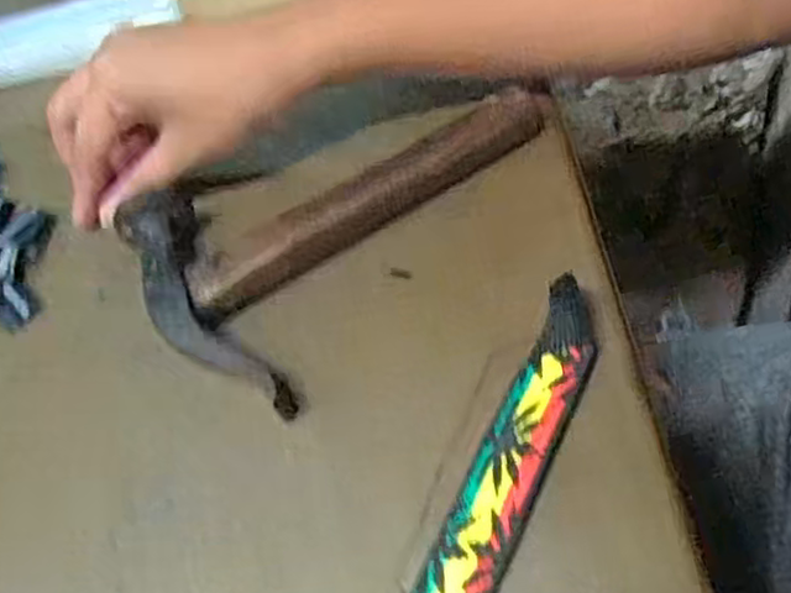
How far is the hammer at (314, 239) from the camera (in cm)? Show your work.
Edge pixels: (543, 96), (275, 411)
Physical span across the line of sight ≈ 17.8 cm
Apparent span = √((543 − 275)² + (411 − 96)²) = 414 px
Focal length ≈ 850 px
Depth = focal length × physical span / apparent span = 850 × 17.8 / 414 = 36.5 cm
